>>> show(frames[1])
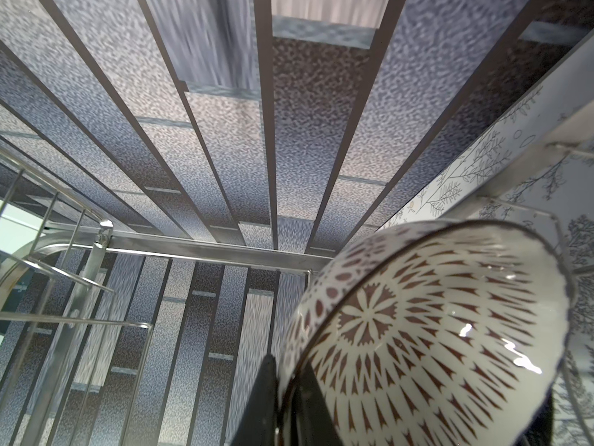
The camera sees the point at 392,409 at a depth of 13.1 centimeters.
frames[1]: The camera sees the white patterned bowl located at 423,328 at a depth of 13.8 centimeters.
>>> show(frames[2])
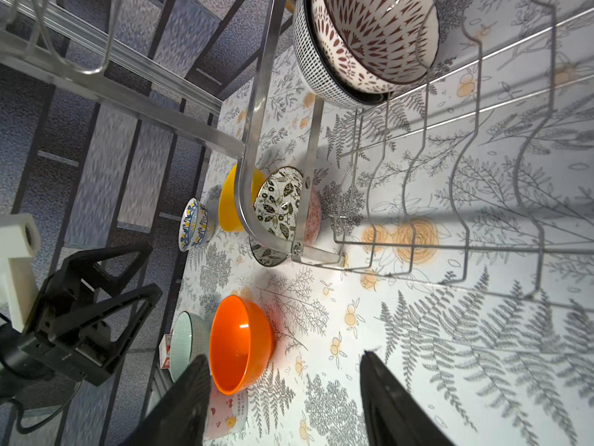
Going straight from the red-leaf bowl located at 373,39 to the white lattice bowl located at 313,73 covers 8.2 centimeters.
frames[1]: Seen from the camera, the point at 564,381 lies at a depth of 14.4 centimeters.
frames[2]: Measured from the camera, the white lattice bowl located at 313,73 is 19.9 centimeters away.
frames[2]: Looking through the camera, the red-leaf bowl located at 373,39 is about 23.5 centimeters away.
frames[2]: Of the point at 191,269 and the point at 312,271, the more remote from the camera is the point at 191,269.
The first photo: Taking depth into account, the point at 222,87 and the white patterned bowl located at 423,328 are 25.8 centimeters apart.
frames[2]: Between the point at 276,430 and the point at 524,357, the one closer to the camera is the point at 524,357.
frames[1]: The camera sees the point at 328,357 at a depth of 12.9 centimeters.
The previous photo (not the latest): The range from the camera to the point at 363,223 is 50.6 centimeters.
